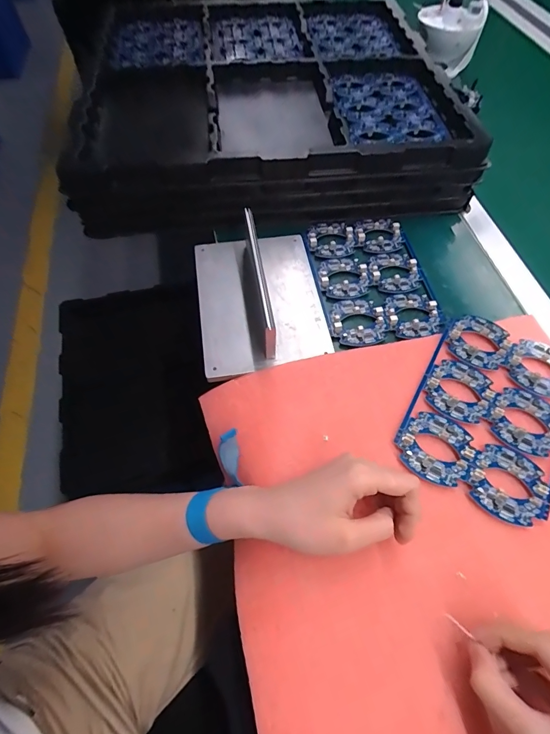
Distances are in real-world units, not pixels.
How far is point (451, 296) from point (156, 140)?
49.5cm

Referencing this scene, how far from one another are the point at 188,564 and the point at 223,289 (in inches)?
13.59

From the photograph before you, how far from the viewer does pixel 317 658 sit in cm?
25.4

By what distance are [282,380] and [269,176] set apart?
26.5 centimetres

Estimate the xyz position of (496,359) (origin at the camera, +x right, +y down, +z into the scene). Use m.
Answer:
(0.234, -0.007, 0.379)

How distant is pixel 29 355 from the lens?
4.381 feet

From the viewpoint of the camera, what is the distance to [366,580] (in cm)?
27.5

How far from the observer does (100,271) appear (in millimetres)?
1350

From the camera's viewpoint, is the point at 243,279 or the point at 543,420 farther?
the point at 243,279

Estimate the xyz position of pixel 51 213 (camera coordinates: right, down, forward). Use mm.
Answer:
(-769, -522, 1301)

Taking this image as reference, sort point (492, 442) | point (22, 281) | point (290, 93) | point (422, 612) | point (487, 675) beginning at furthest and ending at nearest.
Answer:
point (22, 281) > point (290, 93) > point (492, 442) > point (422, 612) > point (487, 675)

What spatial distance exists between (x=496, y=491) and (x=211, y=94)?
593 millimetres

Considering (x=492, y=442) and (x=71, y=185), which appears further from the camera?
(x=71, y=185)

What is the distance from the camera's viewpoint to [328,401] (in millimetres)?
349

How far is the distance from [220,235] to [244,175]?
0.253 ft

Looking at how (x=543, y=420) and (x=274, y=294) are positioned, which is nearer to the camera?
(x=543, y=420)

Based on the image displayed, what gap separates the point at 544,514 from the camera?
29.7cm

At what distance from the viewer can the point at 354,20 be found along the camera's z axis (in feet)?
2.29

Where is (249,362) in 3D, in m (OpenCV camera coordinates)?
(-0.026, -0.003, 0.387)

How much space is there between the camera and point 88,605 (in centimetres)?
41.7

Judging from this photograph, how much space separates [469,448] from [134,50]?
0.80 metres

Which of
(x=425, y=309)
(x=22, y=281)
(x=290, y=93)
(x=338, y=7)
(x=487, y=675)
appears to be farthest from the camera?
(x=22, y=281)

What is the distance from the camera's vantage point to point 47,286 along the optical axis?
54.95 inches
